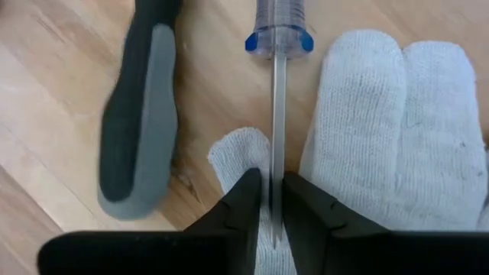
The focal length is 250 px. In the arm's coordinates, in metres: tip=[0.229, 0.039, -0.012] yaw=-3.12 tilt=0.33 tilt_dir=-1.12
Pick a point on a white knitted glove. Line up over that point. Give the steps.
White knitted glove: at (397, 131)
Going straight down, the gripper lands at: (272, 180)
Offset right in the picture ~ 0.044 m
Offset up in the picture ~ 0.023 m
Picture right, in the arm's axes = (cos(yaw), sin(yaw)) = (cos(-3.12), sin(-3.12)) = (-1.000, -0.022)
Picture up, in the arm's axes = (-sin(yaw), cos(yaw)) = (0.022, -1.000)
Move = offset right * picture right + offset up * picture up = 0.044 * (-1.000, -0.022) + 0.023 * (0.022, -1.000) = (-0.043, -0.024) m
New position = tip + move = (0.229, 0.039) + (-0.043, -0.024) = (0.186, 0.015) m
Length of the move = sqrt((-0.043)**2 + (-0.024)**2) = 0.049 m
Lined up already (within 0.02 m)? 0.049 >= 0.02, so no
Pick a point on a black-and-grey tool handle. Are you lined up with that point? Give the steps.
Black-and-grey tool handle: at (140, 114)
Going straight down, the gripper lands at: (272, 180)
Offset right in the picture ~ -0.047 m
Offset up in the picture ~ 0.028 m
Picture right, in the arm's axes = (cos(yaw), sin(yaw)) = (cos(-3.12), sin(-3.12)) = (-1.000, -0.022)
Picture up, in the arm's axes = (-sin(yaw), cos(yaw)) = (0.022, -1.000)
Move = offset right * picture right + offset up * picture up = -0.047 * (-1.000, -0.022) + 0.028 * (0.022, -1.000) = (0.048, -0.027) m
New position = tip + move = (0.229, 0.039) + (0.048, -0.027) = (0.277, 0.012) m
Length of the move = sqrt(0.048**2 + (-0.027)**2) = 0.055 m
Lined up (within 0.02 m)? 0.055 >= 0.02, so no
